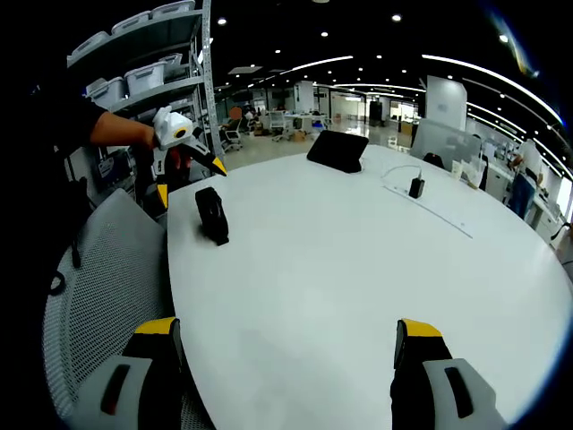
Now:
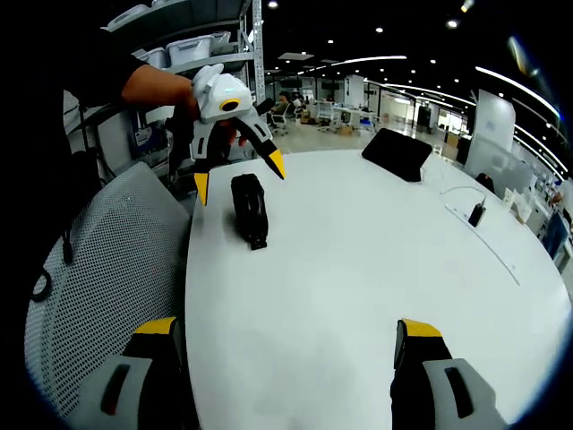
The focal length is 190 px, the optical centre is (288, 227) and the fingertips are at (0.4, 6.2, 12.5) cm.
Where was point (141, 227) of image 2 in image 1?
[127, 242]
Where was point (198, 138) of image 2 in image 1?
[157, 161]
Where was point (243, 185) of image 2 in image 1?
[204, 198]
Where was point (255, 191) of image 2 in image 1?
[214, 200]
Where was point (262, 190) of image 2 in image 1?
[220, 198]
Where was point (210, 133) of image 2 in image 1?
[165, 157]
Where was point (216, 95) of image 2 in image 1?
[171, 126]
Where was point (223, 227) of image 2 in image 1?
[193, 234]
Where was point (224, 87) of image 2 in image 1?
[176, 120]
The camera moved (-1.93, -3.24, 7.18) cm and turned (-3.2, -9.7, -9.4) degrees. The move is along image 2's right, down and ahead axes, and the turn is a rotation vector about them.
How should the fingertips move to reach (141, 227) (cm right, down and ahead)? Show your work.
In image 1: (127, 242)
Lens distortion: too large to triangulate
Estimated depth ≈ 21.9 cm
Right of the camera ≈ -21.8 cm
Down from the camera ≈ -0.1 cm
From the fingertips = (right, down, depth) − fingertips = (-21.8, -0.1, 21.9) − (0.4, 6.2, 12.5) = (-22.2, -6.3, 9.4) cm
Would closing now pinch that exact spot? no
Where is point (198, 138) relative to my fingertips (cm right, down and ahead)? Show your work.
In image 1: (157, 161)
Lens distortion: too large to triangulate
Estimated depth ≈ 23.9 cm
Right of the camera ≈ -13.5 cm
Down from the camera ≈ -13.4 cm
From the fingertips = (right, down, depth) − fingertips = (-13.5, -13.4, 23.9) − (0.4, 6.2, 12.5) = (-13.9, -19.6, 11.4) cm
Would closing now pinch that exact spot? no
